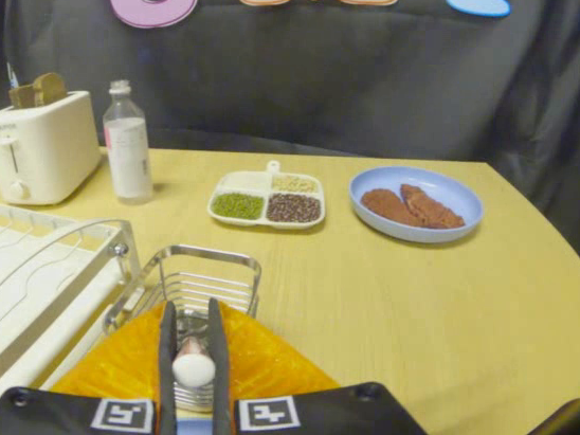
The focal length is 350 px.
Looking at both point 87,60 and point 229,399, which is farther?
point 87,60

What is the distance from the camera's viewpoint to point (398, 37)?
636mm

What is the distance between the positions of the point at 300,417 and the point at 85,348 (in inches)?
8.29

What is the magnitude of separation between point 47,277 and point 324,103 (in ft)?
2.166

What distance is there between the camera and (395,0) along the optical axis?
1.938ft

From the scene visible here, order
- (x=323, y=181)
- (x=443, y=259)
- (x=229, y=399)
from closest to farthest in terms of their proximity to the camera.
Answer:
1. (x=229, y=399)
2. (x=443, y=259)
3. (x=323, y=181)

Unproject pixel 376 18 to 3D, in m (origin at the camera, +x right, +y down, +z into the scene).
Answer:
(0.221, -0.468, 0.619)

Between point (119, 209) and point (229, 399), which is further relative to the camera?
point (119, 209)

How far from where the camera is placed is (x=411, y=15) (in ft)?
1.987

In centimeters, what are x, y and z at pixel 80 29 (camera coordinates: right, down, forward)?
(-51.1, -55.6, 64.2)

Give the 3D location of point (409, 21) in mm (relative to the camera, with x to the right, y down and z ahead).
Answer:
(298, -459, 614)

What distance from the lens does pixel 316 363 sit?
0.856ft

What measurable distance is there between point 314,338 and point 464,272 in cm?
19.9

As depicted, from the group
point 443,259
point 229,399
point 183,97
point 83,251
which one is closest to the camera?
point 229,399

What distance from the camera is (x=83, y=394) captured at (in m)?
0.070

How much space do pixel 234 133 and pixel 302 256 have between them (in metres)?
0.506

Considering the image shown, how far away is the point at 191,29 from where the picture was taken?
651 mm

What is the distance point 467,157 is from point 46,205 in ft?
2.865

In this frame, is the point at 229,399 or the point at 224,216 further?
the point at 224,216

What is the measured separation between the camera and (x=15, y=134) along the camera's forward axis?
357 millimetres

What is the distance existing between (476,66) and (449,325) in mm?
658

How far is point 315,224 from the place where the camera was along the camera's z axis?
43.7 cm

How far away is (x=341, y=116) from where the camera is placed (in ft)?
2.440
